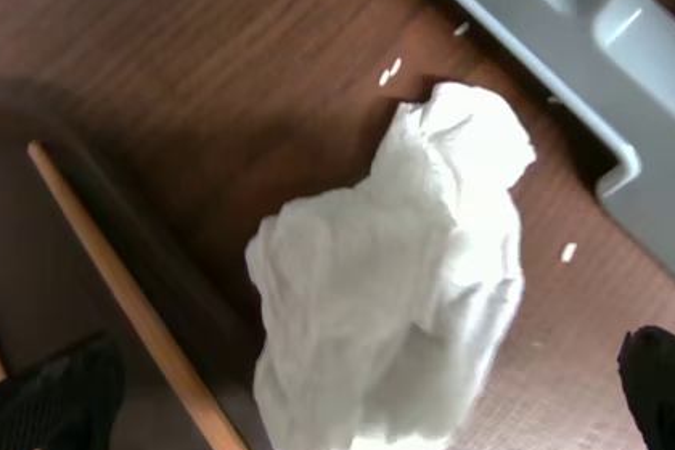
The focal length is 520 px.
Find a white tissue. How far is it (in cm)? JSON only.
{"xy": [388, 277], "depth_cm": 13.5}
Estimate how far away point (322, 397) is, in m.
0.126
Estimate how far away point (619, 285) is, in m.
0.164
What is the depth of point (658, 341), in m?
0.086
